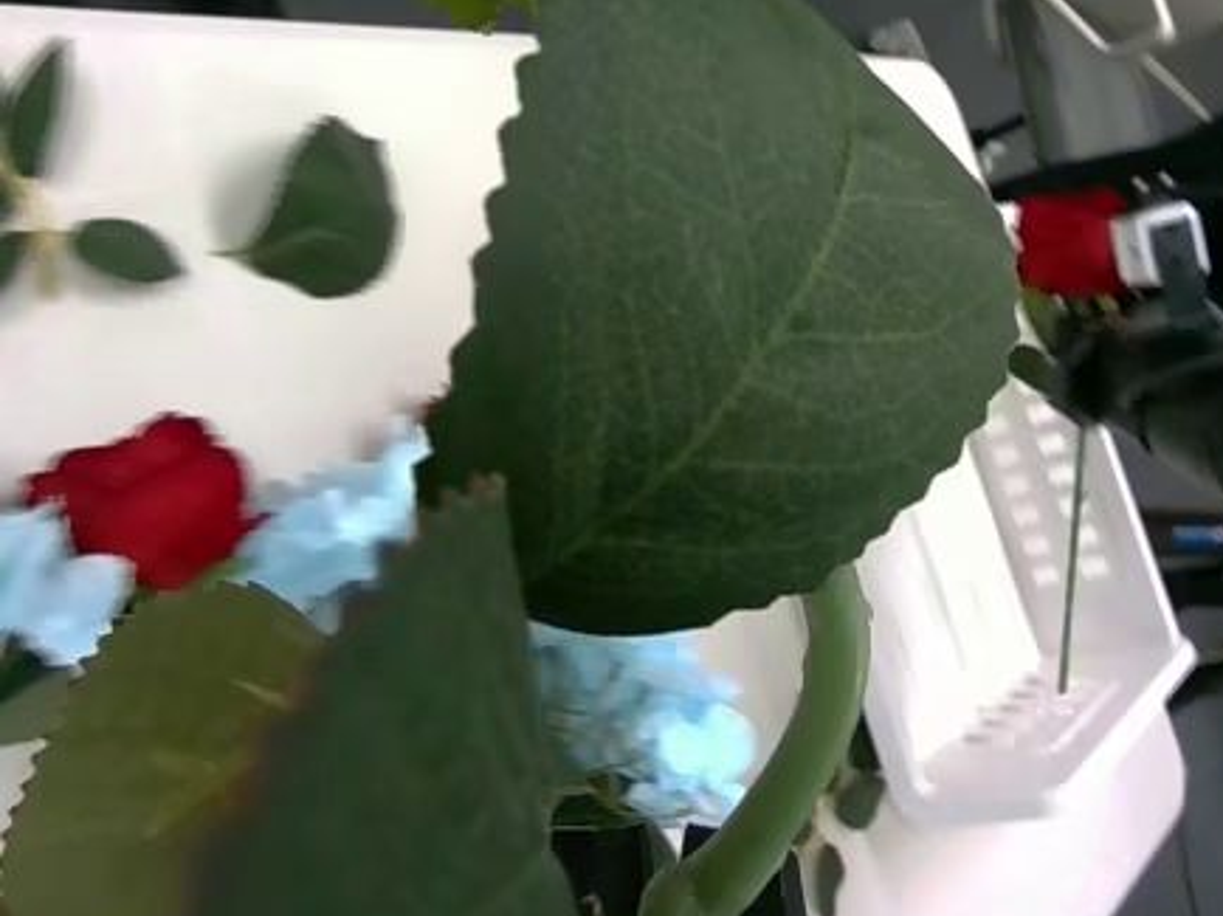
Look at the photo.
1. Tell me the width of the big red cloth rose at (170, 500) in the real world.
5.7 centimeters
